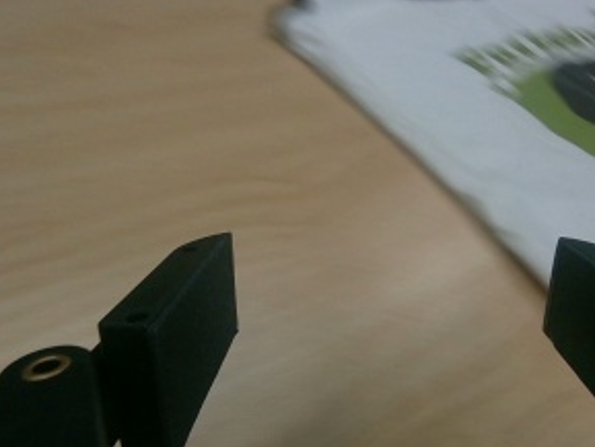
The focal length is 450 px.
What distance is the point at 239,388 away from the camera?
13.8 cm

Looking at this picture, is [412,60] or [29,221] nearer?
[29,221]

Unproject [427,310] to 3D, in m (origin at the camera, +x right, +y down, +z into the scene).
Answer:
(0.049, 0.032, 0.162)

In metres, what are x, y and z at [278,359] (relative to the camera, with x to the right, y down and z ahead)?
(-0.006, 0.044, 0.146)

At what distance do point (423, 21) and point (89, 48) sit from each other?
24.3 centimetres

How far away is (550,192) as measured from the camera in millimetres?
211

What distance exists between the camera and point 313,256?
0.18 metres

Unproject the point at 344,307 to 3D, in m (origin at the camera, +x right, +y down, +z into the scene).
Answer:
(0.018, 0.031, 0.161)

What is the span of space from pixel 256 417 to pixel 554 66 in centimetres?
32.3

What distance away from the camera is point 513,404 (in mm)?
138

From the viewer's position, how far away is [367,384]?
0.14 metres

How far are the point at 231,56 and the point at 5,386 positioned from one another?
254 millimetres

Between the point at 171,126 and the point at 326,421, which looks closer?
the point at 326,421

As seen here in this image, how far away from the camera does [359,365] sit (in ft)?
0.48

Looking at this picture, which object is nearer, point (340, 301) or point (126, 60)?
point (340, 301)

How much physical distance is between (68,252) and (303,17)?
25.0 centimetres

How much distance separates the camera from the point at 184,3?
0.33 metres

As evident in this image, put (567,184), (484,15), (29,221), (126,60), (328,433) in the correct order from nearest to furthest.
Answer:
(328,433)
(29,221)
(567,184)
(126,60)
(484,15)

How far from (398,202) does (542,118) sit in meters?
0.13

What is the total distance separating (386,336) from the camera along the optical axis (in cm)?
15.3

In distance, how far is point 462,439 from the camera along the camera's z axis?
0.427ft

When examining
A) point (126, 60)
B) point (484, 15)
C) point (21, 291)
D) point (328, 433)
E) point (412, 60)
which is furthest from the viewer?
point (484, 15)
